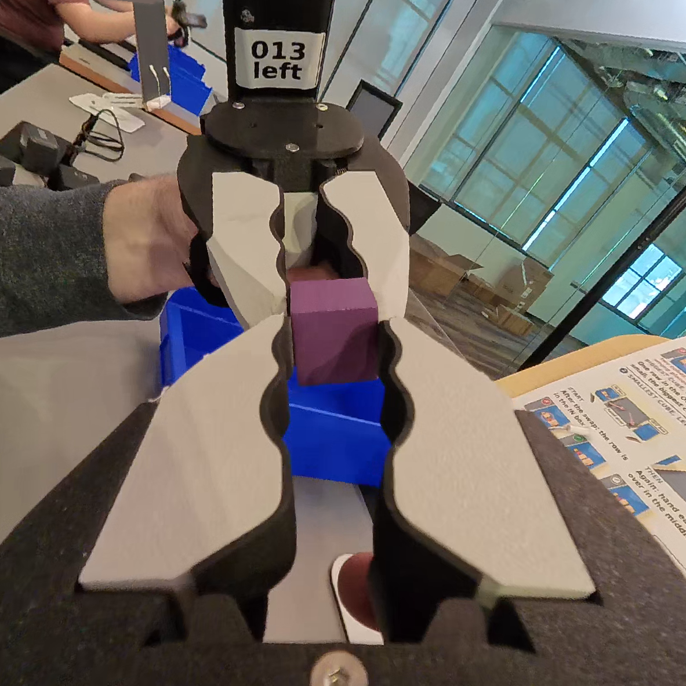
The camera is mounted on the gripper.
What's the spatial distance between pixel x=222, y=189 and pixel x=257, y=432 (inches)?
Looks like 5.3 inches.
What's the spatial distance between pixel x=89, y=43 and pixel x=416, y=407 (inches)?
Looks like 89.8 inches.
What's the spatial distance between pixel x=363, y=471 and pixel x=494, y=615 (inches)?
Looks like 18.7 inches.
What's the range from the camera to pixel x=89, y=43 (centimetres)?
The depth is 180.7 centimetres.
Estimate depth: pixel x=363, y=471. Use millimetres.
I'd estimate 523 millimetres.
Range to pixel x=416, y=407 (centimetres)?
Around 9.3 centimetres.
